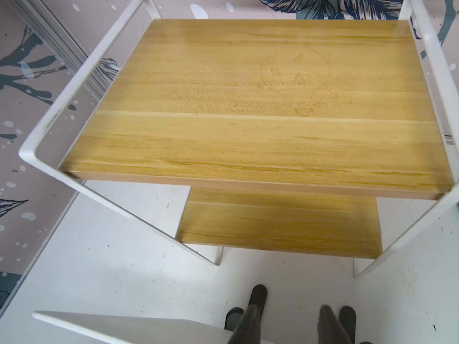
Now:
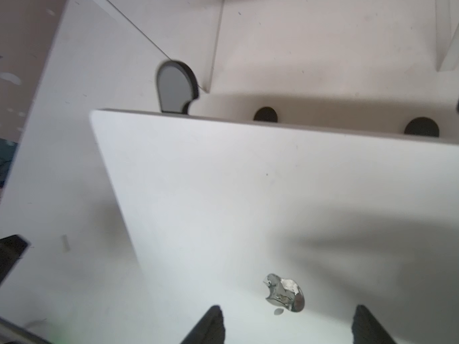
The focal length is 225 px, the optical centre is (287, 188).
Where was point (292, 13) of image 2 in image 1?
hidden
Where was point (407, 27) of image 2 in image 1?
hidden
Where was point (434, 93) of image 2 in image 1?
[351, 292]
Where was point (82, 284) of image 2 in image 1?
out of view
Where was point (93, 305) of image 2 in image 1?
out of view
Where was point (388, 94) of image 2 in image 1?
[328, 289]
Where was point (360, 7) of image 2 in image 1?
hidden
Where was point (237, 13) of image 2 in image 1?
hidden
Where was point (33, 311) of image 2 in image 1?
out of view
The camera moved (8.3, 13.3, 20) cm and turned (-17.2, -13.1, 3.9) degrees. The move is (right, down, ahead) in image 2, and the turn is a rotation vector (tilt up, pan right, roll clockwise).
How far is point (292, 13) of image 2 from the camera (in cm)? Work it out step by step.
Match in image 1: hidden, so can't triangulate
Depth by eye ≈ 29.0 cm
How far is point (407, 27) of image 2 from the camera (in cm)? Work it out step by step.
Match in image 1: hidden, so can't triangulate
Depth by eye ≈ 24.4 cm
